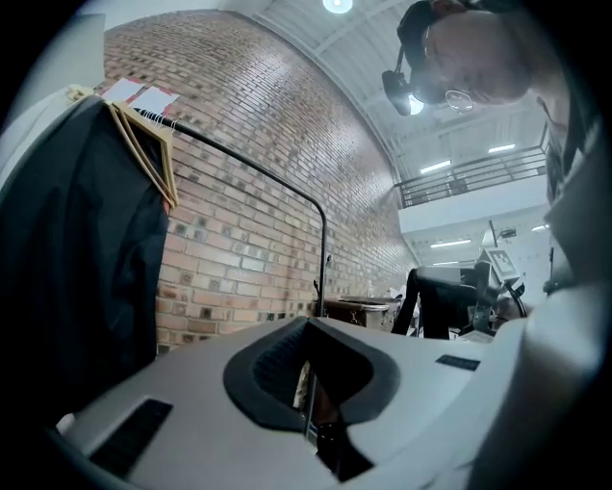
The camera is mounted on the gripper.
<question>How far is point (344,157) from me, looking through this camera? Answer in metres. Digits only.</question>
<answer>1.633</answer>
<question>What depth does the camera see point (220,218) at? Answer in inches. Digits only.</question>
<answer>24.2</answer>
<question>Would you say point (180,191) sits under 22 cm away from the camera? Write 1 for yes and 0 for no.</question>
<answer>0</answer>
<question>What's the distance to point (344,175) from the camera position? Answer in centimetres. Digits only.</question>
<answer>153.7</answer>
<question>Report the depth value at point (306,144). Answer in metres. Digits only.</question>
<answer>1.141</answer>
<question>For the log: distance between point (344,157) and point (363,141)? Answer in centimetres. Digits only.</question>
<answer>149.7</answer>
